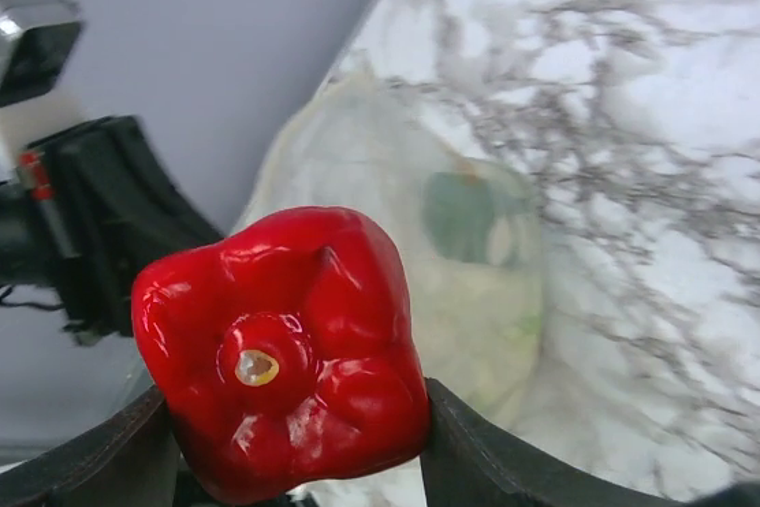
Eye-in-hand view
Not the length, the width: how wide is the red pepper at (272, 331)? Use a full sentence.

Edge to edge, the red pepper at (272, 331) spans 0.060 meters.

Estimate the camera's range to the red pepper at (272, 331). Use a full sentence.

From the lens, the red pepper at (272, 331) is about 0.121 meters away.

